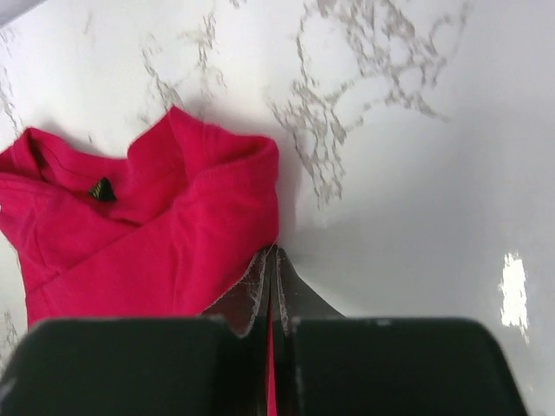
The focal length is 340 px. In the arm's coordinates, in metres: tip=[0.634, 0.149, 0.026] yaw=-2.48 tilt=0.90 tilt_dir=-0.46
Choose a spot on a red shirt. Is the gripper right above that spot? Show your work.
Red shirt: pixel (156, 234)
Spot straight below the gripper: (277, 253)
Gap right in the picture ≈ -0.067 m
Gap up in the picture ≈ 0.005 m
Picture right, in the arm's axes = (cos(yaw), sin(yaw)) = (cos(-2.48), sin(-2.48)) = (-0.789, -0.614)
Picture up, in the arm's axes = (-sin(yaw), cos(yaw)) = (0.614, -0.789)
Move = gap right × picture right + gap up × picture up = -0.067 × (-0.789, -0.614) + 0.005 × (0.614, -0.789) = (0.056, 0.037) m
Goal = tip + move = (0.634, 0.149) + (0.056, 0.037) = (0.690, 0.186) m
Length of the move = √(0.056² + 0.037²) = 0.067 m
Lined up (within 0.02 m)? 0.067 ≥ 0.02, so no
